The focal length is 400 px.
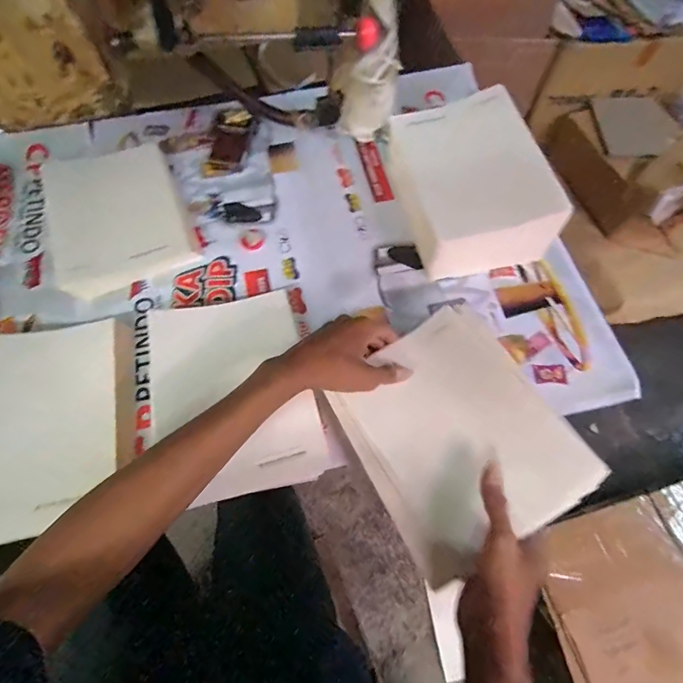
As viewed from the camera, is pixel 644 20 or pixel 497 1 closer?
pixel 497 1

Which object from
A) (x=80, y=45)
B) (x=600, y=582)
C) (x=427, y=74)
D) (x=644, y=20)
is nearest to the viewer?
(x=80, y=45)

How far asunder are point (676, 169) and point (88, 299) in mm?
1589

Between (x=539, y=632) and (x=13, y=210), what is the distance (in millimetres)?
1311

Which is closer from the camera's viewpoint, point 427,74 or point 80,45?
point 80,45

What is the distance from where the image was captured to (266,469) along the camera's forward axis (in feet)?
1.317

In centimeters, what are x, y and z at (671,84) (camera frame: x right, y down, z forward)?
(116.1, -90.2, 139.9)

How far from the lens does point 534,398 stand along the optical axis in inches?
16.74

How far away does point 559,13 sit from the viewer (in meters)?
1.352

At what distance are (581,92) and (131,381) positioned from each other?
182.8cm

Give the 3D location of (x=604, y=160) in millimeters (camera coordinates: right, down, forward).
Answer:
(924, -635, 1396)

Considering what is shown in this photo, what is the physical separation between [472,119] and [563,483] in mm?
441

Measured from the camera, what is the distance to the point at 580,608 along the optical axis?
895mm

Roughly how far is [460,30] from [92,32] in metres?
1.205

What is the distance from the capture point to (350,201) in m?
0.584

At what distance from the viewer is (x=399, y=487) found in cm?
39.7

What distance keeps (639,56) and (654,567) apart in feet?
5.279

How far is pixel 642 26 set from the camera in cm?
133.8

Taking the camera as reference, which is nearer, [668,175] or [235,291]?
[235,291]

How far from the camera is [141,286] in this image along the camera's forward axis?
527 mm

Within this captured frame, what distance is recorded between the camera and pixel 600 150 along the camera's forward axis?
55.07 inches

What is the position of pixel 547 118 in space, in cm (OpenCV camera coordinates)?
(80.9, -87.6, 156.4)

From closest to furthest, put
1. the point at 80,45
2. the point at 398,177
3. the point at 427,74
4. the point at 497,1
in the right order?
the point at 80,45, the point at 398,177, the point at 427,74, the point at 497,1
